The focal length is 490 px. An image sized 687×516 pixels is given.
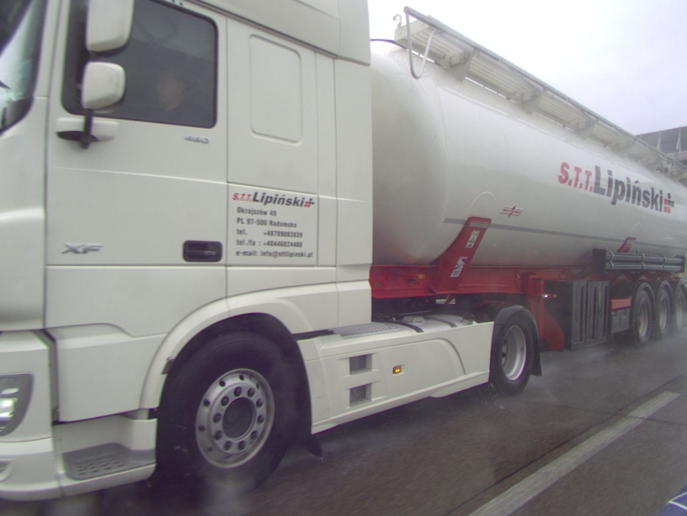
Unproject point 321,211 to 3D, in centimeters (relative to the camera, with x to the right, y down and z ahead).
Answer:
(-17, -33, 359)

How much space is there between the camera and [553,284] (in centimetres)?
715

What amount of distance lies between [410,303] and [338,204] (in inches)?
95.2

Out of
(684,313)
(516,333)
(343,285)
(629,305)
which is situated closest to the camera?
(343,285)

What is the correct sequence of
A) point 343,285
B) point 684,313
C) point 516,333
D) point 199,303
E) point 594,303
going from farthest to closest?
point 684,313 > point 594,303 > point 516,333 > point 343,285 > point 199,303

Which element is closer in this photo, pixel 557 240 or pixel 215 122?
pixel 215 122

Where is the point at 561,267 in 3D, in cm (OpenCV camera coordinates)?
(329, 13, 799)

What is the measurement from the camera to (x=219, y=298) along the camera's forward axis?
2957 mm

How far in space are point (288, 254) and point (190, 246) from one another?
755 mm

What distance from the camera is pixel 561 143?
22.0ft

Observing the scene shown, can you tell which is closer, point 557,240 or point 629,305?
point 557,240

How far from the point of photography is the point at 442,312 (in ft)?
18.5

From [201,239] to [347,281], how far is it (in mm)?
1299

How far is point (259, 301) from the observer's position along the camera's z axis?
3.16m

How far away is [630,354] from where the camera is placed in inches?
337

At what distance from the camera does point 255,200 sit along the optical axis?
315 cm

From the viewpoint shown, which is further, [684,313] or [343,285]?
[684,313]

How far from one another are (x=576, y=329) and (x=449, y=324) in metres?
2.65

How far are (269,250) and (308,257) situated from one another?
400 millimetres

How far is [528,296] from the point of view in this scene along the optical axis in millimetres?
7377

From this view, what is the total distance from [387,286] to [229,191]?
237 cm

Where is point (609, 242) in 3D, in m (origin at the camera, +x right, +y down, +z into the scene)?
(4.22, -0.25, 8.48)

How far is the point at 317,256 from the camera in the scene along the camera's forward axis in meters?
3.55
